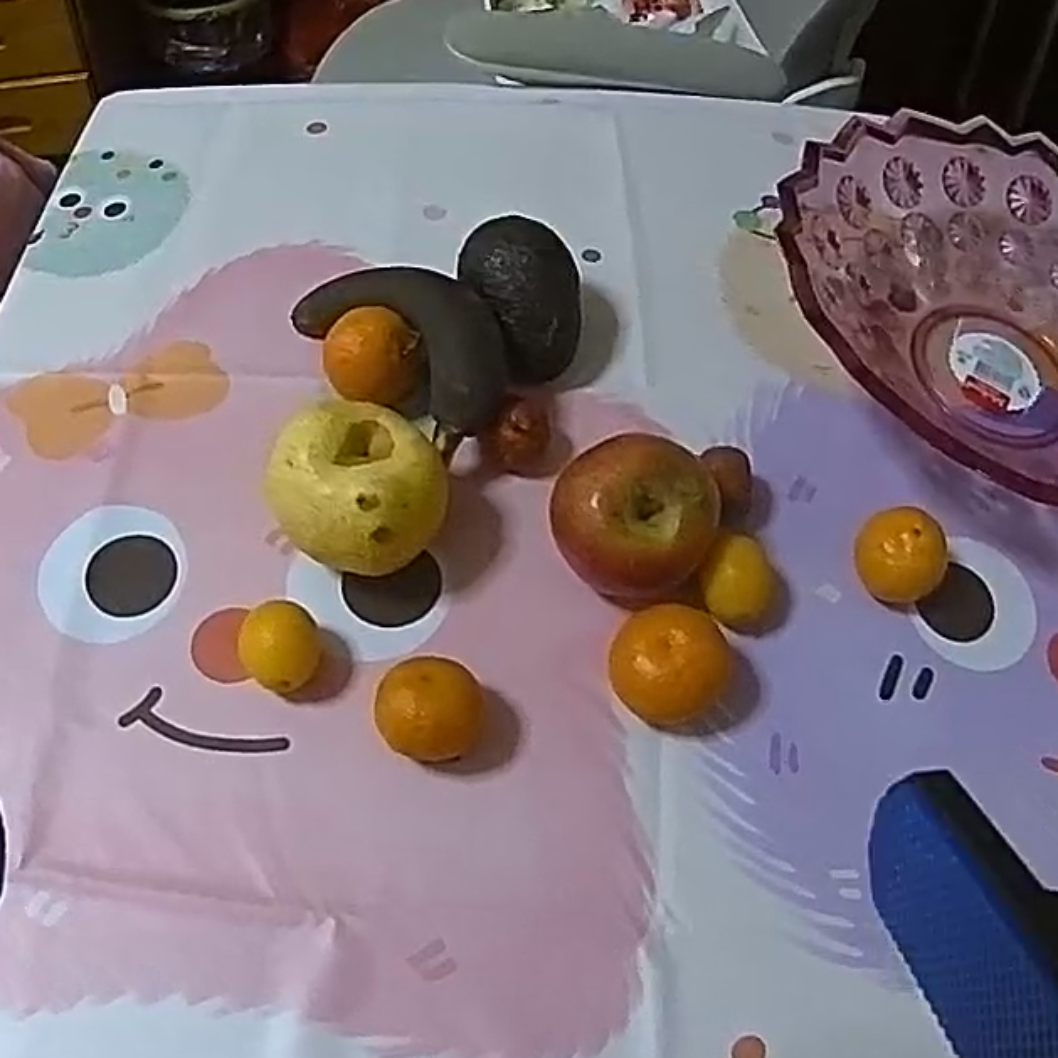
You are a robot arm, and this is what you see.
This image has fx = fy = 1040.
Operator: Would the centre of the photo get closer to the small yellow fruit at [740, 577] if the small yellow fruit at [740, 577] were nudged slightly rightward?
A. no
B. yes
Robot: A. no
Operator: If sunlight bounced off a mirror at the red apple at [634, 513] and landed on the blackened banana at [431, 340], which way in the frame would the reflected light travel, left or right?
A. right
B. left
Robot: B. left
